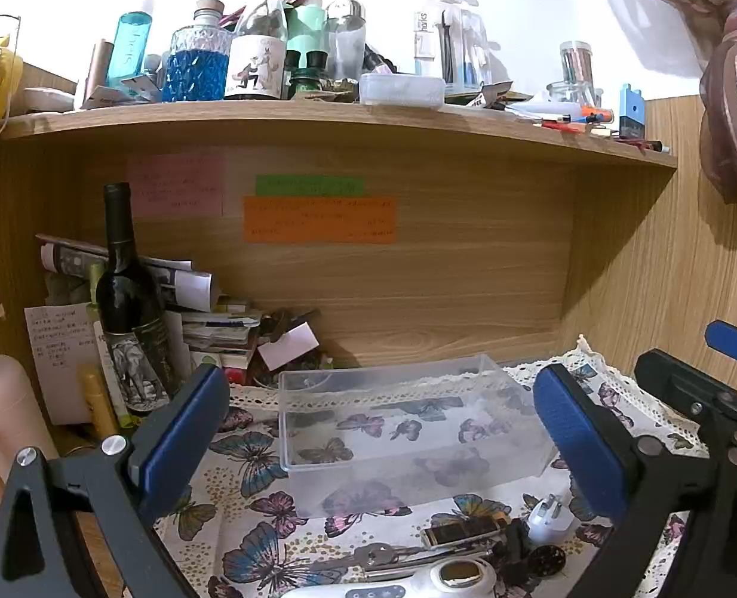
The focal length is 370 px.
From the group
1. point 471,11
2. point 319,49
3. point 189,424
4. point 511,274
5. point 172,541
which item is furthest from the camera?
point 511,274

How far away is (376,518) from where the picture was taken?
28.9 centimetres

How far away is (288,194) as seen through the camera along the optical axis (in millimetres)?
461

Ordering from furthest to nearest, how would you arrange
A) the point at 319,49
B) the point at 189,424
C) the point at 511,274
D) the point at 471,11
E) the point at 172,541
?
the point at 511,274 > the point at 471,11 > the point at 319,49 > the point at 172,541 > the point at 189,424

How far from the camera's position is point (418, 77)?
0.228 m

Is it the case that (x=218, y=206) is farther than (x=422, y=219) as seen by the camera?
No

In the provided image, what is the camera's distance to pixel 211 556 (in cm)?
22.6

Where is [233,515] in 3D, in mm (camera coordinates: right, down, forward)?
(-123, 199, 275)

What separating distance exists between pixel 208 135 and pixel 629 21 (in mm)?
655

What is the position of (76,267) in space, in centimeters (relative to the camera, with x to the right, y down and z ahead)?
(-32.0, -2.5, 30.7)

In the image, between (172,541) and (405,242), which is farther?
(405,242)

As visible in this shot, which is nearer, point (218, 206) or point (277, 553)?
point (277, 553)

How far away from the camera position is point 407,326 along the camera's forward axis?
55.2 cm

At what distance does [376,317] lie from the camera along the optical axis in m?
0.538

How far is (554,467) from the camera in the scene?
0.339m

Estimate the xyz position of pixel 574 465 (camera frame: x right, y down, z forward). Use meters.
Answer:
(0.053, 0.046, 0.079)

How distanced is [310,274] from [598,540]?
0.468m

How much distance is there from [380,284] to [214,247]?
23.8 centimetres

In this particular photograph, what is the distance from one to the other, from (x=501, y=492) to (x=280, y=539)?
21.3 centimetres

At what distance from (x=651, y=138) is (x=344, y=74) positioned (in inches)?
16.19

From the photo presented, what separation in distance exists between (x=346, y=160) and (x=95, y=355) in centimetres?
39.7

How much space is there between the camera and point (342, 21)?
309 mm

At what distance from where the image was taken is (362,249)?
0.504 meters
